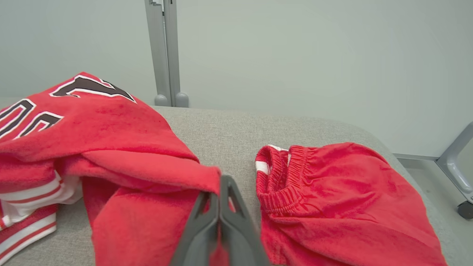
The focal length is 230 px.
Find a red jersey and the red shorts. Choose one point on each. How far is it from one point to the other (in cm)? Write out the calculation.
Red jersey: pixel (97, 137), depth ≈ 17.3 cm
Red shorts: pixel (348, 193), depth ≈ 20.9 cm
Gap in the image plane ≈ 21.5 cm
Depth gap = 20.9 - 17.3 = 3.6 cm
Total distance = √(gap in the image plane² + depth gap²) = √(21.5² + 3.6²) = 21.8 cm
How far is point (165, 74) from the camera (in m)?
0.640
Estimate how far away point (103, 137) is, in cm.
17.5
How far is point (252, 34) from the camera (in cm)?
56.4
